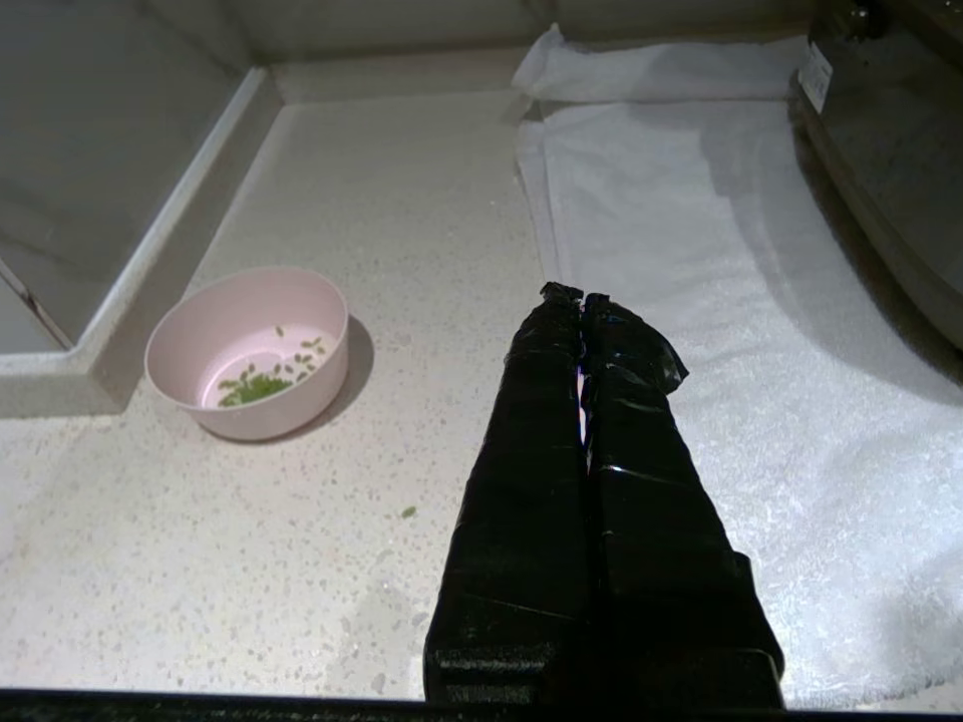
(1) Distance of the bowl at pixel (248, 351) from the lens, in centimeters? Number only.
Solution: 43.0
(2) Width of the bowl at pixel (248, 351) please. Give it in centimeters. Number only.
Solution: 11.6
